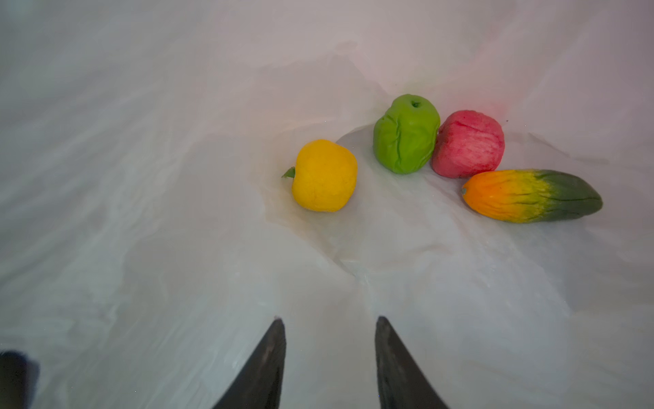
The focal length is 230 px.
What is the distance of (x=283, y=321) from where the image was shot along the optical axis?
7.38 inches

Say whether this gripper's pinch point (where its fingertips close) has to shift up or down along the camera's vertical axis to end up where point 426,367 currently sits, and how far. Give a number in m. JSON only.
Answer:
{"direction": "down", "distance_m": 0.067}

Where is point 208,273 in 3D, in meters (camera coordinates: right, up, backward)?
(-0.109, -0.063, -0.208)

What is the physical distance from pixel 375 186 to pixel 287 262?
12.9 cm

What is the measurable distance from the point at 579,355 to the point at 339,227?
21.2 cm

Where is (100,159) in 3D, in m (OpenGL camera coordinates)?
(-0.284, 0.046, -0.285)

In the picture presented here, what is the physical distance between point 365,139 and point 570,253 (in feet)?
0.806

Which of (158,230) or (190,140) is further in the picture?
(190,140)

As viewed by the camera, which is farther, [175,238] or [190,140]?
[190,140]

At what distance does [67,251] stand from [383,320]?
295mm

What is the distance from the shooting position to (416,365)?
68 millimetres

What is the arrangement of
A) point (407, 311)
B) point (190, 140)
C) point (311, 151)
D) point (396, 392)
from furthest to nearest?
point (190, 140) → point (311, 151) → point (407, 311) → point (396, 392)

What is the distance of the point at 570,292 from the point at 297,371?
0.246 meters

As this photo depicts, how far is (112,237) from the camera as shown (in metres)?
0.225

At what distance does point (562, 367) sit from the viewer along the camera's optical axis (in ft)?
0.571

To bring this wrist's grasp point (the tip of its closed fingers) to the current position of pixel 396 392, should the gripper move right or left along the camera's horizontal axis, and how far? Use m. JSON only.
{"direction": "right", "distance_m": 0.020}

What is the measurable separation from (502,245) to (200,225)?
0.307 meters

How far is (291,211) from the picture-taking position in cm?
24.7

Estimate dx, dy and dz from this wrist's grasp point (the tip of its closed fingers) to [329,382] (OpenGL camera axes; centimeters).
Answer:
(0.2, -7.3, -7.1)

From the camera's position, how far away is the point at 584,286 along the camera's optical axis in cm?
21.0

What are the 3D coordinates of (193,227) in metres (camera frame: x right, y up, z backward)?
(-0.137, -0.027, -0.234)

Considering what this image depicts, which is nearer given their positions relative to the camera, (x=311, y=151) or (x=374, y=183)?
(x=311, y=151)

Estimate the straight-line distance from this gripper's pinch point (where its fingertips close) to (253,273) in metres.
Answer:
0.133

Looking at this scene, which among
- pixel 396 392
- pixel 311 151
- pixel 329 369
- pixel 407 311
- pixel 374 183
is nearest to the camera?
pixel 396 392

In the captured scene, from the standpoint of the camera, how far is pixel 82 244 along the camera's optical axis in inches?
8.67

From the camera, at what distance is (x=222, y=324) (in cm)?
18.5

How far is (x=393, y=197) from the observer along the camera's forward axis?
0.261 metres
